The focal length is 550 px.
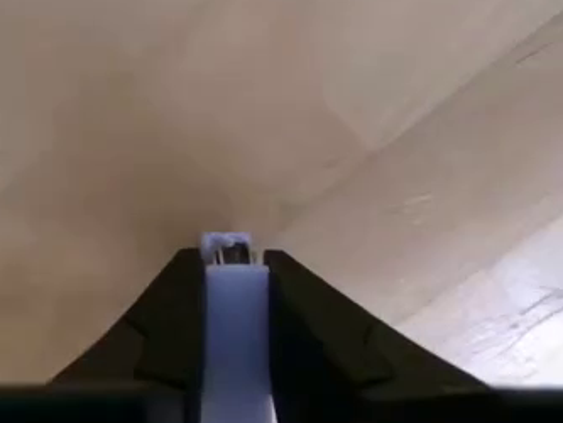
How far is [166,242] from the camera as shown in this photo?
10.9 centimetres

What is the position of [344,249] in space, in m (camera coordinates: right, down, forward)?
(0.013, 0.008, 0.125)

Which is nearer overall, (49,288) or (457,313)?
(49,288)

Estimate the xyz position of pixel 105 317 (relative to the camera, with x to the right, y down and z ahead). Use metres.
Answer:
(-0.038, 0.023, 0.115)

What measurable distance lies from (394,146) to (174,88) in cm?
4.6

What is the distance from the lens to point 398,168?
0.382ft

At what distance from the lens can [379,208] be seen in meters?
0.121

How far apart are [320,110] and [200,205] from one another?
2.9 cm

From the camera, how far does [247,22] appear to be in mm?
89

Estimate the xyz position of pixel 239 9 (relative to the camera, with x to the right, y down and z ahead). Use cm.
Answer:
(-0.7, -3.3, 8.8)

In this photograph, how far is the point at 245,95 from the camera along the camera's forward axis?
97mm

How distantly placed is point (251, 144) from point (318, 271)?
0.037 meters

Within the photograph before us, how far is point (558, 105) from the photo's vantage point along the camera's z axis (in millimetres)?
120

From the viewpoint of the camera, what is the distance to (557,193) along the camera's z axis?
5.29 inches

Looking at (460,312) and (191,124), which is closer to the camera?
(191,124)

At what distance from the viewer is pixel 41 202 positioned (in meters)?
0.095

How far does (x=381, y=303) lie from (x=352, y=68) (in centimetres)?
6.2

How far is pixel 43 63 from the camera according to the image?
82 mm

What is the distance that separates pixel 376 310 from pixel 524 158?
0.047 meters

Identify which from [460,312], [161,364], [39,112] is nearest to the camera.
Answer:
[161,364]

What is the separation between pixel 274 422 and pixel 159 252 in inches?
1.54

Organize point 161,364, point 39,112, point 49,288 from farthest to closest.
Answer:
1. point 49,288
2. point 39,112
3. point 161,364

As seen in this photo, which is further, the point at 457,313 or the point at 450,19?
the point at 457,313
